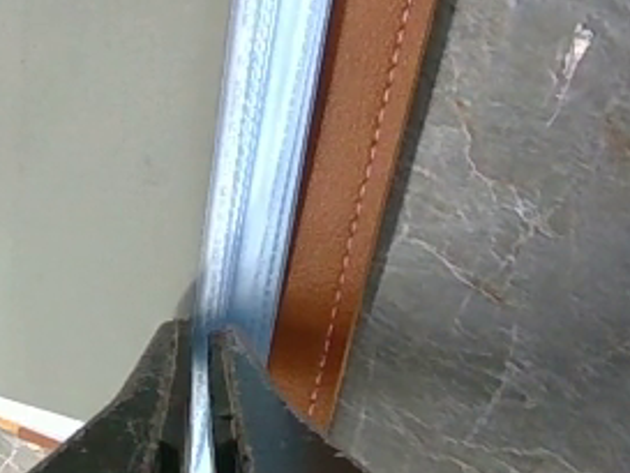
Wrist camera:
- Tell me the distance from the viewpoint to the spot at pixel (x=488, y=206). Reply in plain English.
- The camera is 14.1 cm from the spot at pixel (x=488, y=206).
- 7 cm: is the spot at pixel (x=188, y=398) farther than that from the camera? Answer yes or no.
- Yes.
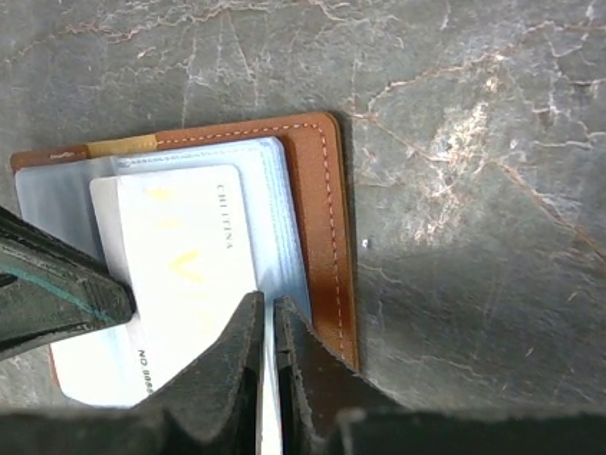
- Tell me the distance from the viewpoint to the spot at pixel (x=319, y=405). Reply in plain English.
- The camera is 7.7 cm from the spot at pixel (x=319, y=405).
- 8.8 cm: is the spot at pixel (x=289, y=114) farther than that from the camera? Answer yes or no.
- Yes.
